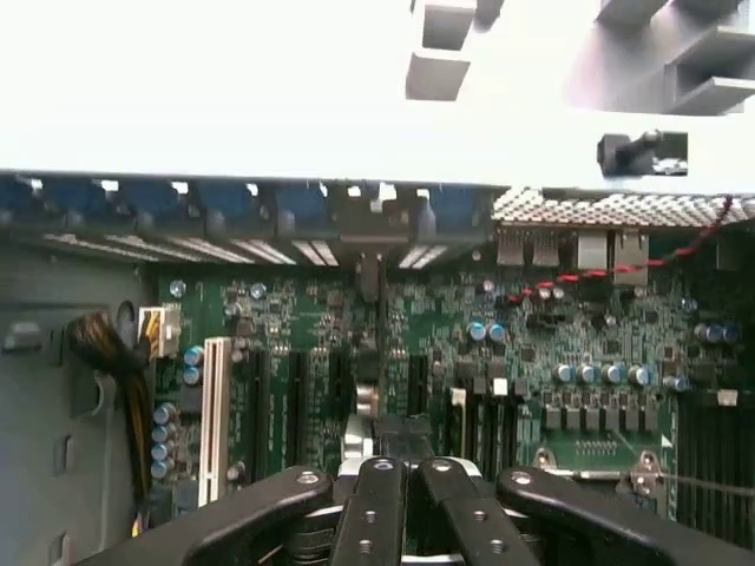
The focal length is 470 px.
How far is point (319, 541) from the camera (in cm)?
9.5
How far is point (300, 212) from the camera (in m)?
0.13
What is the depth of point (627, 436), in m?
0.24
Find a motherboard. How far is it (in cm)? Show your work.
Position in the image: (568, 377)
Opposite edges: (155, 382), (729, 398)
Span in pixels = sqrt((729 - 155)^2 + (398 - 382)^2) = 574 px
Physical span ≈ 28.9 cm
Depth = focal length * physical span / span in pixels = 470 * 28.9 / 574 = 23.7 cm
